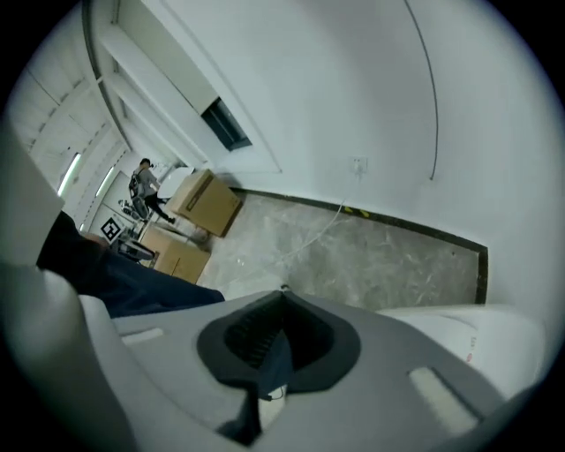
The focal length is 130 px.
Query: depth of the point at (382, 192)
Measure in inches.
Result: 25.0 inches
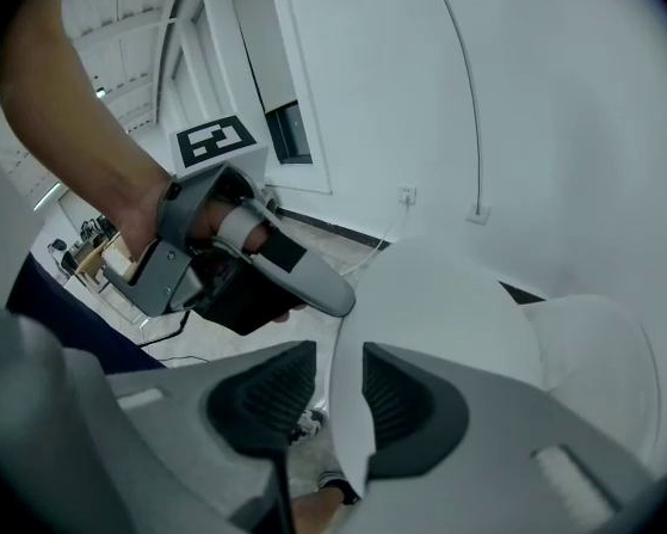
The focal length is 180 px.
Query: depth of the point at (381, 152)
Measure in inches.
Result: 30.2 inches
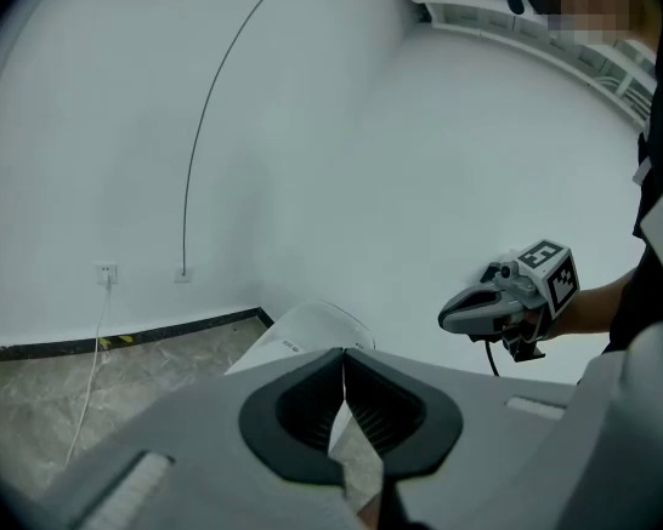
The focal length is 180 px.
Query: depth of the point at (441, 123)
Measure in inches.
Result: 27.5 inches
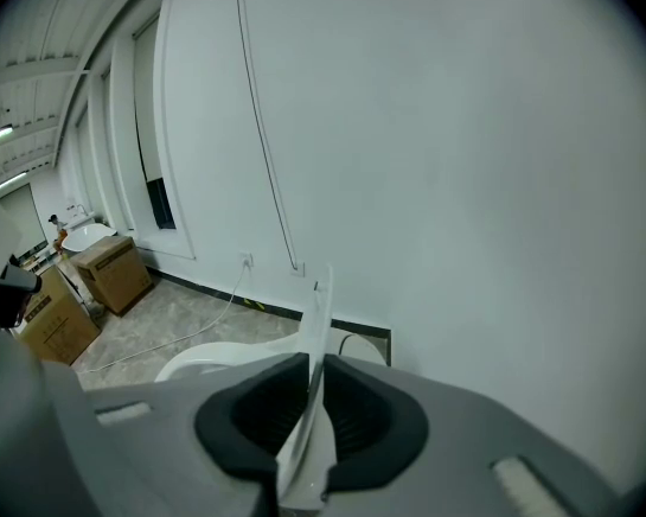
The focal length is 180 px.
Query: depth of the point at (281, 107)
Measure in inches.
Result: 25.0 inches
